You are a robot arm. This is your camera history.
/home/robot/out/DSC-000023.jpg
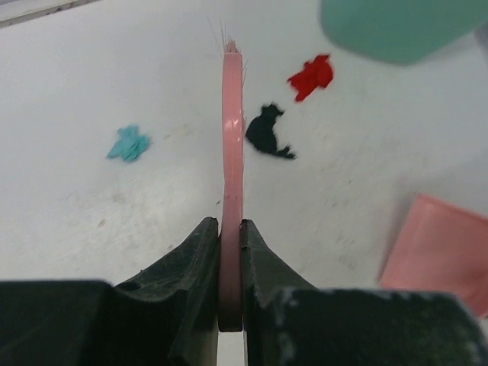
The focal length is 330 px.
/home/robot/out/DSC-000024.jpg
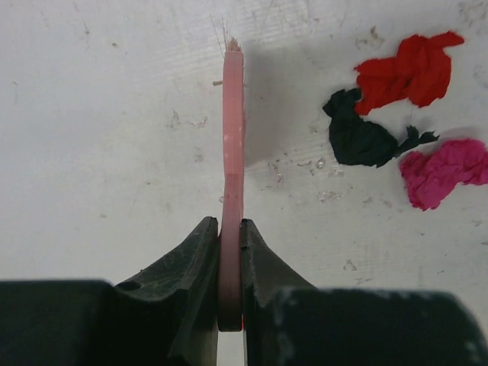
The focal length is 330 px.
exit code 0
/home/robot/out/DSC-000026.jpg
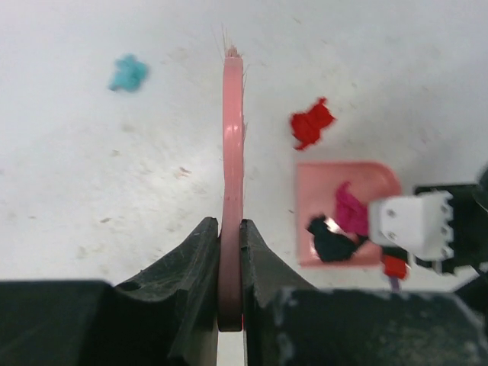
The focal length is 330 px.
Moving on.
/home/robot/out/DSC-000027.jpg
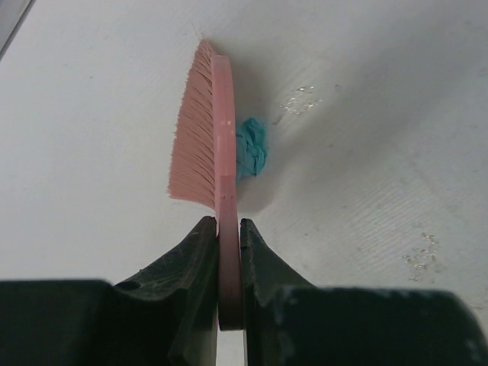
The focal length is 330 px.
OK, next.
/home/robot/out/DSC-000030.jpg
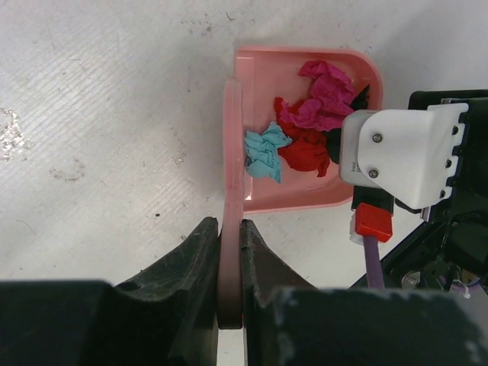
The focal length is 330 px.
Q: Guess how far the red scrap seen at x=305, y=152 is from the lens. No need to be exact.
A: That's 29 centimetres.
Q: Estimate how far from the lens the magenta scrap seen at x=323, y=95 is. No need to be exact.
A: The camera is 29 centimetres from the magenta scrap seen at x=323, y=95.
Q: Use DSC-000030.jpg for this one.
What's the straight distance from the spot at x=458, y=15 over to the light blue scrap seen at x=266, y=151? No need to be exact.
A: Around 24 centimetres.
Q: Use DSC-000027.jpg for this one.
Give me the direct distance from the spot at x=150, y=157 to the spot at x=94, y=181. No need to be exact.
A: It's about 6 centimetres.
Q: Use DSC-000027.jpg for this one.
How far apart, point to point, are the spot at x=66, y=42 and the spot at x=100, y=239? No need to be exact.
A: Just about 18 centimetres.
